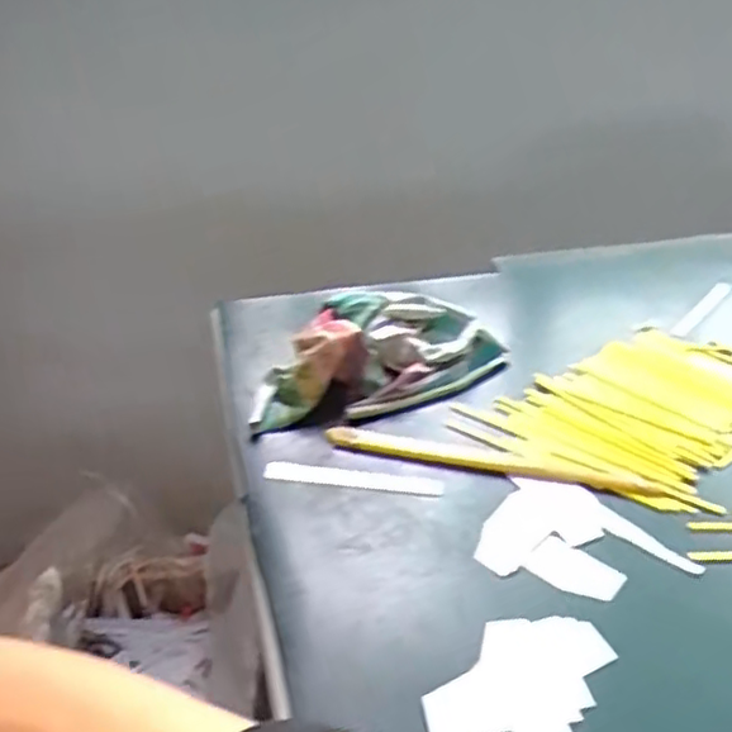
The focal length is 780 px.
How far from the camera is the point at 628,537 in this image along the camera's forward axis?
1.505ft

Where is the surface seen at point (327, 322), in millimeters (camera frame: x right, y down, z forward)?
(-28, -32, 564)

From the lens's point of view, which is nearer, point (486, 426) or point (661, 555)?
point (661, 555)

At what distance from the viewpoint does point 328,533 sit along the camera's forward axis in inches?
17.86

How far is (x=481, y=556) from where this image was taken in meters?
0.443

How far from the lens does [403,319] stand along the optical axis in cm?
59.3

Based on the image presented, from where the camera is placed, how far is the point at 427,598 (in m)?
0.421

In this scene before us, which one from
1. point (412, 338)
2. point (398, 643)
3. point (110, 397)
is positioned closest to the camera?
point (398, 643)

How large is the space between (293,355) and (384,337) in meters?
0.067

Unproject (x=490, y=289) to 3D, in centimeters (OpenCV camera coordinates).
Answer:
(11.7, -7.2, 72.9)

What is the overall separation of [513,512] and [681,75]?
795mm

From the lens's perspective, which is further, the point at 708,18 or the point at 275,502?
the point at 708,18

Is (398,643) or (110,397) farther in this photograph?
(110,397)

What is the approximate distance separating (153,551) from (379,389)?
63.5 cm

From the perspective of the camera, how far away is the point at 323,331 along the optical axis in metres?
0.550

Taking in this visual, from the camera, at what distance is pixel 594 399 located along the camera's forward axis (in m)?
0.561

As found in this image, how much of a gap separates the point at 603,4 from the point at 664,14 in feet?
0.399

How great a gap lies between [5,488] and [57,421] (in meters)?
0.202

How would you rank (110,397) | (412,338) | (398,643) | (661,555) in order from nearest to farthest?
(398,643), (661,555), (412,338), (110,397)

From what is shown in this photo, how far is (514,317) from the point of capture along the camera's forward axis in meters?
0.755

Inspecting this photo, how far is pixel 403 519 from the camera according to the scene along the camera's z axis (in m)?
0.462

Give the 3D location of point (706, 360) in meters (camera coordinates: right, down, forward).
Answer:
(0.263, -0.004, 0.603)

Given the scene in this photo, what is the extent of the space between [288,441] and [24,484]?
1.013 meters
